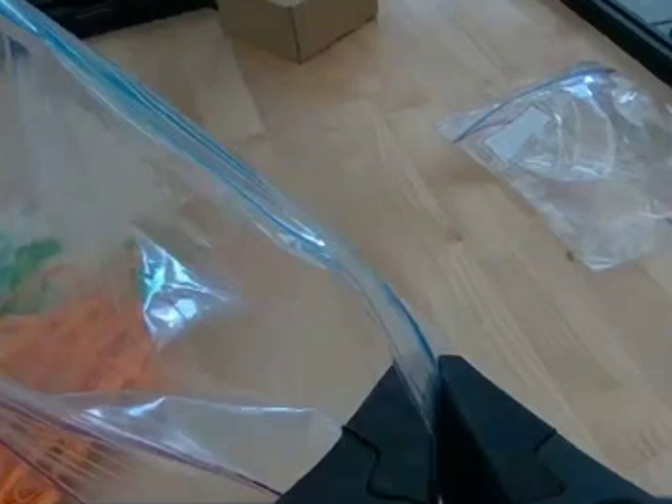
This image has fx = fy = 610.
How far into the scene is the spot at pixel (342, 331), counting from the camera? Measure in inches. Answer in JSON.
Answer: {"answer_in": 13.4}
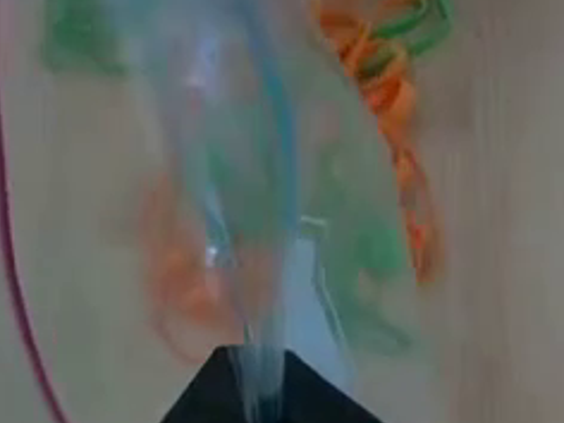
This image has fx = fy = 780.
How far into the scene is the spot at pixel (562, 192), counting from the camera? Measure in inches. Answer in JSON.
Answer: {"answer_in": 11.5}
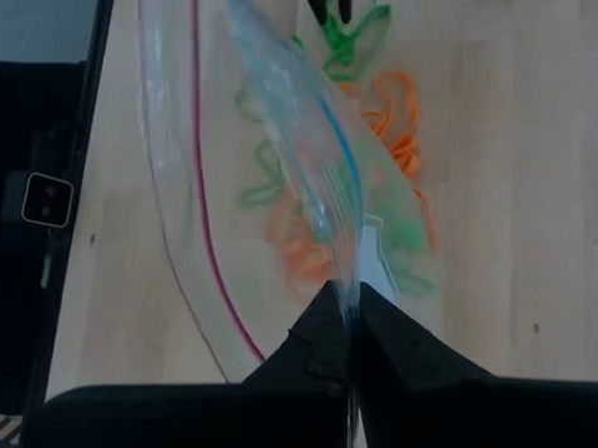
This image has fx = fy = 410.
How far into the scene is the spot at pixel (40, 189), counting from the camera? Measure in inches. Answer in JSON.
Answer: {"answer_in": 13.7}
